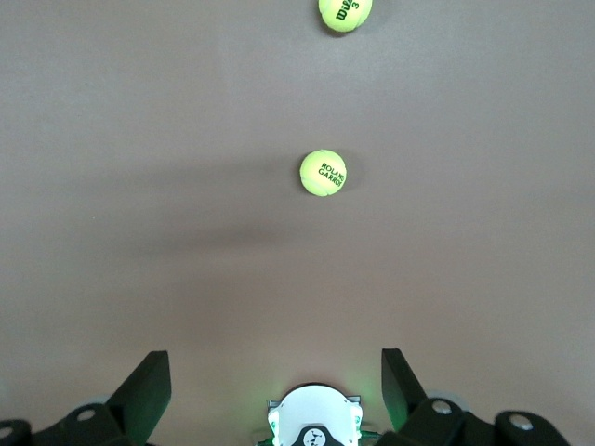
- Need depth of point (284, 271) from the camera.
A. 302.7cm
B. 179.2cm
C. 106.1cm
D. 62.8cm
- D
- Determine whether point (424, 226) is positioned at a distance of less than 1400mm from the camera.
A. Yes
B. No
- A
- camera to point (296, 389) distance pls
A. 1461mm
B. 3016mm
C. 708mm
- C
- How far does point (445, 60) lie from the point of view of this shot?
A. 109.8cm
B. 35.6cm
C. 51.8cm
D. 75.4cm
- C
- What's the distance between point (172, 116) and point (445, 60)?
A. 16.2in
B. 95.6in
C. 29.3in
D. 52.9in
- A
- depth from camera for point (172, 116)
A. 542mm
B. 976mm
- A
